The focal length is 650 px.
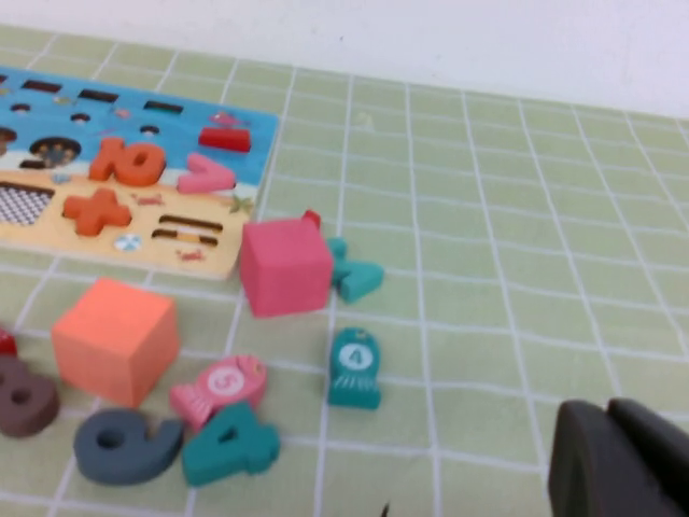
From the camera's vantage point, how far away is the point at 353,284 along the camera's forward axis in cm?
34.3

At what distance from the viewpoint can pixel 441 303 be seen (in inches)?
14.26

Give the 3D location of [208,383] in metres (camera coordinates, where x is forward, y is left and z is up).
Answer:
(0.277, 0.054, -0.050)

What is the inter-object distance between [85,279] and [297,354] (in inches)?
4.52

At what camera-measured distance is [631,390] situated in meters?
0.34

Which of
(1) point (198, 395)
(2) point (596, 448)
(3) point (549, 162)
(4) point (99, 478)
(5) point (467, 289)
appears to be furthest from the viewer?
(3) point (549, 162)

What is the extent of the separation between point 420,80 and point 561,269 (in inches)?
10.10

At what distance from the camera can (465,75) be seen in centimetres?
58.7

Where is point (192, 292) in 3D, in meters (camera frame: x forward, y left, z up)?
(0.336, 0.074, -0.014)

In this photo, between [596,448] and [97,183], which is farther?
[97,183]

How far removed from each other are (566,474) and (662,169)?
500 millimetres

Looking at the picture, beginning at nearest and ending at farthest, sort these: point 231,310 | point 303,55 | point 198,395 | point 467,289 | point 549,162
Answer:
point 198,395, point 231,310, point 467,289, point 549,162, point 303,55

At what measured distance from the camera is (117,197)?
0.38 meters

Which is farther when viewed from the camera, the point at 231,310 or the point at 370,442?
the point at 231,310

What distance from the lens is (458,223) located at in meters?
0.43

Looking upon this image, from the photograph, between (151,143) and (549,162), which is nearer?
(151,143)

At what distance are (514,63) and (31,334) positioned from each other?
1.512ft

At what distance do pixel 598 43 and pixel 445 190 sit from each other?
0.782 feet

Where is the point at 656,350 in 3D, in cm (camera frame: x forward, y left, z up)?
(36.3, -17.7, -4.7)

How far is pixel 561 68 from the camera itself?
58.6 centimetres

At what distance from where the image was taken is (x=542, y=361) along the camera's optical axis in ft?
1.12

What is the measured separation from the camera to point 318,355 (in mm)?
316

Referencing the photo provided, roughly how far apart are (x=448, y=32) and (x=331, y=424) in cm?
39.9
